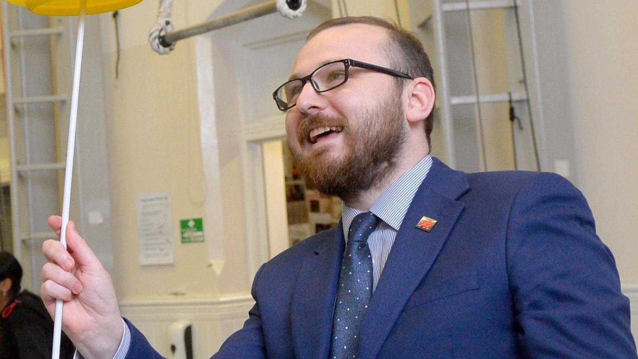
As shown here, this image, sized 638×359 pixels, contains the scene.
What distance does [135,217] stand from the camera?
535cm

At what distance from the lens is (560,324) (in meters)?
1.15

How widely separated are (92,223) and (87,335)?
4016mm

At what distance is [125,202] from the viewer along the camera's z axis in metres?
5.39

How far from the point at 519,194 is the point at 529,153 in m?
2.29

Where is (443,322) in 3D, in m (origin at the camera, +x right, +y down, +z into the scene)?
(0.20, 0.23, 1.24)

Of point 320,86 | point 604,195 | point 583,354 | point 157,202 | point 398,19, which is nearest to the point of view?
point 583,354

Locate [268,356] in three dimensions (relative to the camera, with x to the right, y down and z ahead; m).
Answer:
(-0.10, 0.36, 1.54)

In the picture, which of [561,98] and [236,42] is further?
[236,42]

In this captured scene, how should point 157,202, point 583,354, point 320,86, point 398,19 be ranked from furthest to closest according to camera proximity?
point 157,202 > point 398,19 > point 320,86 > point 583,354

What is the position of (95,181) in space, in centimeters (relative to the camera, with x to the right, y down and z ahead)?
(-153, 1, 524)

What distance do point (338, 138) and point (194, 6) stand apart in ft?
12.8

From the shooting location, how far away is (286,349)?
150 cm

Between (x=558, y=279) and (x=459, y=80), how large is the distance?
2609 mm

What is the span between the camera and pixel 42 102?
17.5 feet

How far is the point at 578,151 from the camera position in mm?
3434

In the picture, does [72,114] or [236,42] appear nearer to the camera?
[72,114]

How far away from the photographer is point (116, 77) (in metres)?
5.34

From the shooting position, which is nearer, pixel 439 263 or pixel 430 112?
pixel 439 263

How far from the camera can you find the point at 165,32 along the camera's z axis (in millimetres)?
4082

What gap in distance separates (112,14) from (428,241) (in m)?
4.45

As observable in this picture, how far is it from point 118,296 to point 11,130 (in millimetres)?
1352

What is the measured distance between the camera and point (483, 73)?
3797mm
